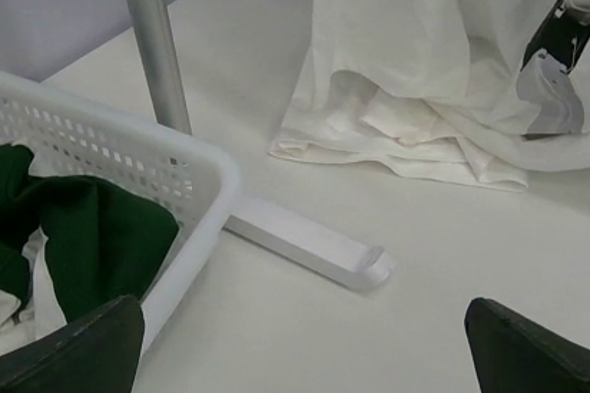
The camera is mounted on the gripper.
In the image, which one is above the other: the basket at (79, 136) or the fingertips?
The basket at (79, 136)
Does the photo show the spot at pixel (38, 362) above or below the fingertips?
Below
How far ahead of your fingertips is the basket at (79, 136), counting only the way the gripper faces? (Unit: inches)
9.4 in
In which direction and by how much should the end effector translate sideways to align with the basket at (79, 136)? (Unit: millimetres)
Left: 173 mm
